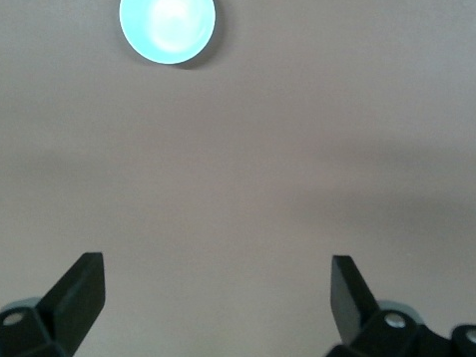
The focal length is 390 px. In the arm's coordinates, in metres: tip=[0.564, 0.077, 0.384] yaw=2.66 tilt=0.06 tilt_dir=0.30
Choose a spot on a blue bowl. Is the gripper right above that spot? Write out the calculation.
Blue bowl: at (167, 14)
Where the gripper would land: (248, 121)
Gap right in the picture ~ -0.107 m
Gap up in the picture ~ 0.148 m
Picture right, in the arm's axes = (cos(yaw), sin(yaw)) = (cos(2.66), sin(2.66)) = (-0.886, 0.463)
Picture up, in the arm's axes = (-sin(yaw), cos(yaw)) = (-0.463, -0.886)
Move = gap right * picture right + gap up * picture up = -0.107 * (-0.886, 0.463) + 0.148 * (-0.463, -0.886) = (0.026, -0.181) m
New position = tip + move = (0.564, 0.077) + (0.026, -0.181) = (0.590, -0.104) m
Length of the move = sqrt(0.026**2 + (-0.181)**2) = 0.183 m
Lined up (within 0.02 m)? 0.183 >= 0.02, so no
